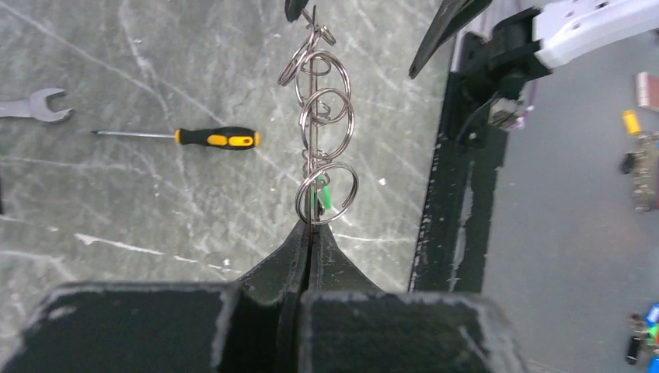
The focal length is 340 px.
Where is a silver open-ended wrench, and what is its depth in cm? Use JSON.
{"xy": [28, 108], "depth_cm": 39.4}
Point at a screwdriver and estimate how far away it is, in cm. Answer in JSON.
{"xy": [225, 137], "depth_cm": 42.4}
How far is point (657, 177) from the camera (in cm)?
63.6
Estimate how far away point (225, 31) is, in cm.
47.4
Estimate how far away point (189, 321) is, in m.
0.032
